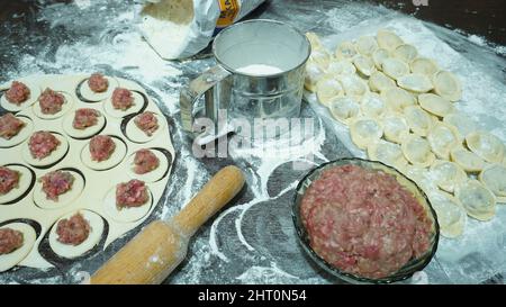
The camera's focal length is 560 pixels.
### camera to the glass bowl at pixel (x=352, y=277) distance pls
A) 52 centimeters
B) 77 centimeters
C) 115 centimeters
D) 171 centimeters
A

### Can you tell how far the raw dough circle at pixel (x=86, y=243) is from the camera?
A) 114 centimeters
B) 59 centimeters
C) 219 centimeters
B

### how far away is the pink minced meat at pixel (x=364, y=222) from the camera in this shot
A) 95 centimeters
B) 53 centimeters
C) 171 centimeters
B

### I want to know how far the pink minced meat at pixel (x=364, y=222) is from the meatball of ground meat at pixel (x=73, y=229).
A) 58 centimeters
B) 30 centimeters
B

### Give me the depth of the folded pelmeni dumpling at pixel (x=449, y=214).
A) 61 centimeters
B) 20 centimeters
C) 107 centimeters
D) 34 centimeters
A

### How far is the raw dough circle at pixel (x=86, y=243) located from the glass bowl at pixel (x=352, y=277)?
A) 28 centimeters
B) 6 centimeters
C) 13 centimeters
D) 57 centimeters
A

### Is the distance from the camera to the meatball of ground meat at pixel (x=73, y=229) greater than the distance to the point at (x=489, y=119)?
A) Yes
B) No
B

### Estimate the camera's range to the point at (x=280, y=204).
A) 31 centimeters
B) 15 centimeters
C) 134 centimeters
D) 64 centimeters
D

